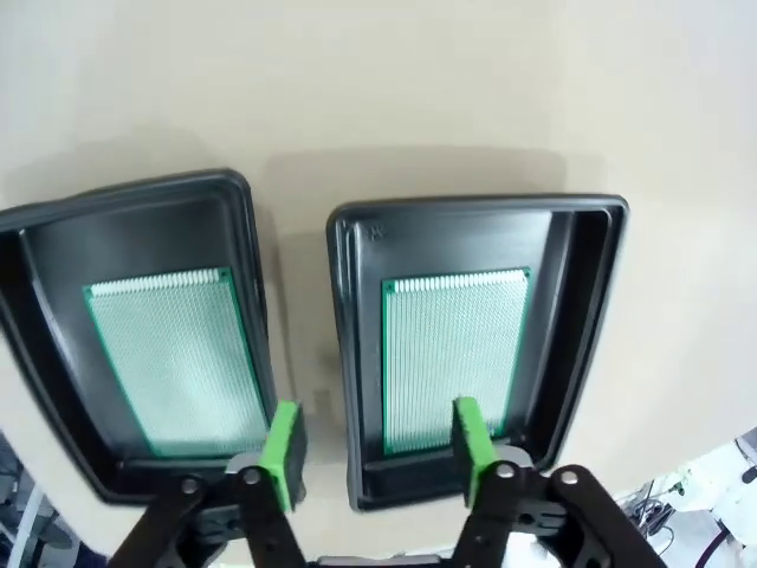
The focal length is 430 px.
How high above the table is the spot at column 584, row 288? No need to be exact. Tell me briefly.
Relative to the table, the height of the spot at column 584, row 288 is 20 mm.
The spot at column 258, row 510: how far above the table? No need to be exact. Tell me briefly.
The spot at column 258, row 510 is 121 mm above the table.
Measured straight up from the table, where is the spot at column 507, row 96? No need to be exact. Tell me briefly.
Relative to the table, the height of the spot at column 507, row 96 is 0 mm.
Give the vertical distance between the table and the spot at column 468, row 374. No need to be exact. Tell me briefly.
Measured up from the table, the spot at column 468, row 374 is at 0 mm.
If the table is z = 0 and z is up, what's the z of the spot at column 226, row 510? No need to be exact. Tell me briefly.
Relative to the table, the height of the spot at column 226, row 510 is 117 mm.
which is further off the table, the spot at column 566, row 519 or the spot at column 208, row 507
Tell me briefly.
The one that's higher is the spot at column 566, row 519.
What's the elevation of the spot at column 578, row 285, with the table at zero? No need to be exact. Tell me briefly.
Relative to the table, the height of the spot at column 578, row 285 is 16 mm.
